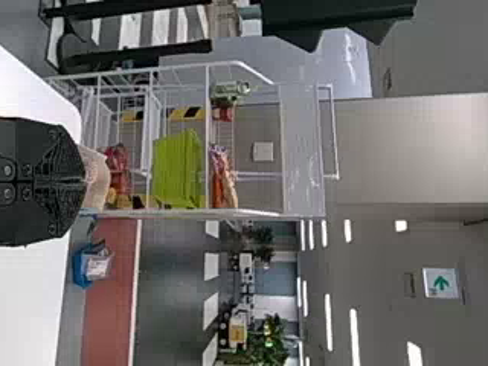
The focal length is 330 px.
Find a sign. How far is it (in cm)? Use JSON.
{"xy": [441, 287], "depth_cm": 257.7}
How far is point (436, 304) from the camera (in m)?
3.002
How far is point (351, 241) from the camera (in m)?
5.943
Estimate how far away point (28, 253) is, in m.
0.517
